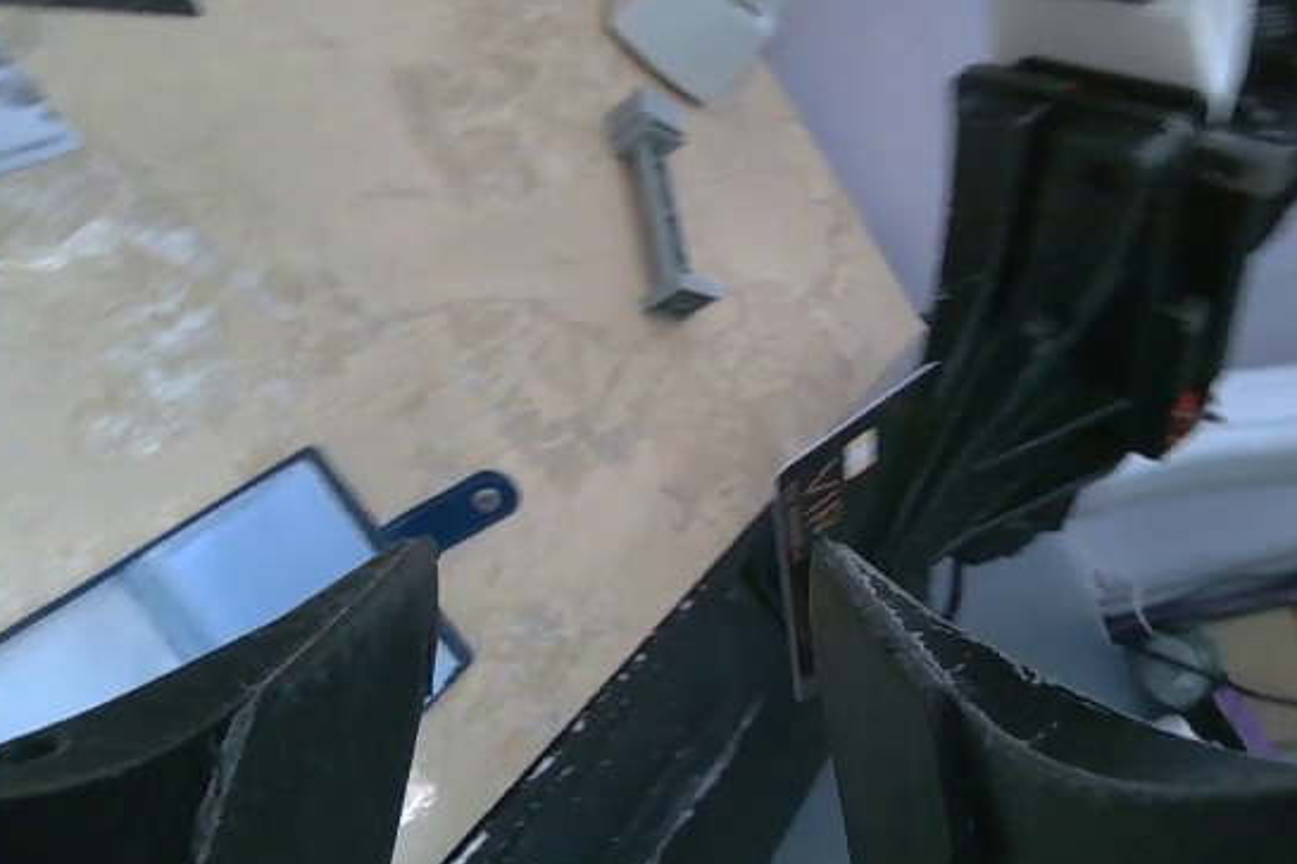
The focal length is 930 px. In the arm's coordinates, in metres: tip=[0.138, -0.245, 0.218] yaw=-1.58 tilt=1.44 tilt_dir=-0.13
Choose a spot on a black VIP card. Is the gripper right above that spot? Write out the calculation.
Black VIP card: pixel (843, 481)
Spot straight below the gripper: (192, 754)
Gap right in the picture ≈ 0.077 m
Gap up in the picture ≈ 0.044 m
Picture right, in the arm's axes = (cos(yaw), sin(yaw)) = (cos(-1.58), sin(-1.58)) = (-0.009, -1.000)
Picture up, in the arm's axes = (-sin(yaw), cos(yaw)) = (1.000, -0.009)
Move = gap right · picture right + gap up · picture up = 0.077 · (-0.009, -1.000) + 0.044 · (1.000, -0.009) = (0.043, -0.077) m
New position = tip + move = (0.138, -0.245) + (0.043, -0.077) = (0.181, -0.322) m
Distance to move = √(0.043² + (-0.077)²) = 0.088 m
Lined up (within 0.02 m)? 0.088 ≥ 0.02, so no
